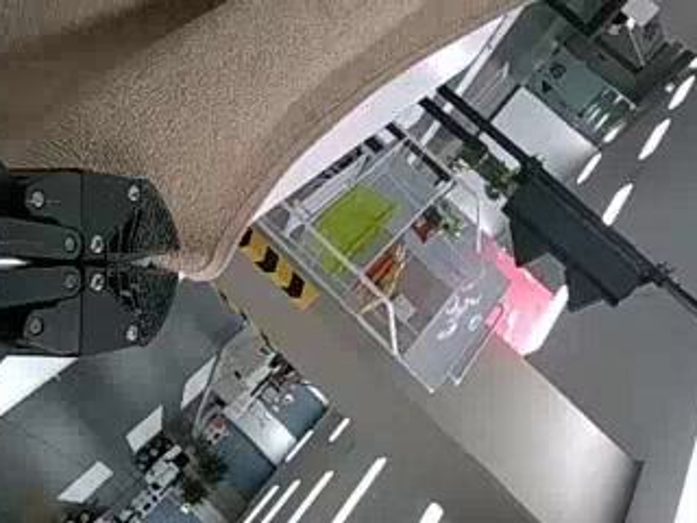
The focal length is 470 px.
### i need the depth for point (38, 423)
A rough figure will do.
Point (38, 423) sits about 10 feet away.

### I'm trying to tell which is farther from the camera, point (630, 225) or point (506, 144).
It would be point (630, 225).

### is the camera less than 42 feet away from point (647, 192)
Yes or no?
Yes.

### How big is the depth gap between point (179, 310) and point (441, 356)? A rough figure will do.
6 feet, approximately.

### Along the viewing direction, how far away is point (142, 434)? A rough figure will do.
21 feet, roughly.

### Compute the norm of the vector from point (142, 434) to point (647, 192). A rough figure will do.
Estimated: 25 feet.

